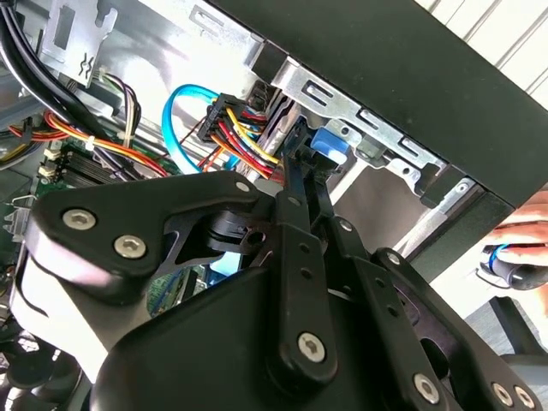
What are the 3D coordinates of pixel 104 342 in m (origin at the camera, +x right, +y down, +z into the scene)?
(-0.031, 0.026, 0.062)

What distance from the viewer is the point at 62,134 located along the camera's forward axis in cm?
26.7

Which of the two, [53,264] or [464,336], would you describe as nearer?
[53,264]

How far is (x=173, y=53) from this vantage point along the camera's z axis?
278 millimetres

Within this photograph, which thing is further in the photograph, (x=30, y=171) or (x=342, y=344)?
(x=30, y=171)

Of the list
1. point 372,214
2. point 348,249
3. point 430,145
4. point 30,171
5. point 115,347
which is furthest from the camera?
point 30,171

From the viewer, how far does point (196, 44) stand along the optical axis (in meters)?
0.275

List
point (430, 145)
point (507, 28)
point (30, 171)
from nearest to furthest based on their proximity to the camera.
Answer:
point (430, 145)
point (507, 28)
point (30, 171)

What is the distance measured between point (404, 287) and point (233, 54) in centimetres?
10.0

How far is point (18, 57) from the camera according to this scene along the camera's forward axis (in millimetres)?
164

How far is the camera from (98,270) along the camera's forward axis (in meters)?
0.064

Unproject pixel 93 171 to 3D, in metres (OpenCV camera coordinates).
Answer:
(-0.165, -0.030, 0.311)

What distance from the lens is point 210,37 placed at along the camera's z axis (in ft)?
0.391

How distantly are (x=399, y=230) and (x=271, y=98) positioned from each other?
0.434 ft

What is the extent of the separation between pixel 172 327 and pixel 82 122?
19.3 centimetres

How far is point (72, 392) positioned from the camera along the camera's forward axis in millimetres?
322

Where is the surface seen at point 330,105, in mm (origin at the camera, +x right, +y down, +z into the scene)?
(22, -38, 131)

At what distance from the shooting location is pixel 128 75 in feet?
0.947

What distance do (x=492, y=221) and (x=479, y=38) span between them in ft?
0.652

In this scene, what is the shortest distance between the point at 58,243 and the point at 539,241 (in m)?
0.390

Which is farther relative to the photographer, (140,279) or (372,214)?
(372,214)

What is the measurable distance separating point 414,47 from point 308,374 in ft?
0.361

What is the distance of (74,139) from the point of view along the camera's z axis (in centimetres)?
30.1
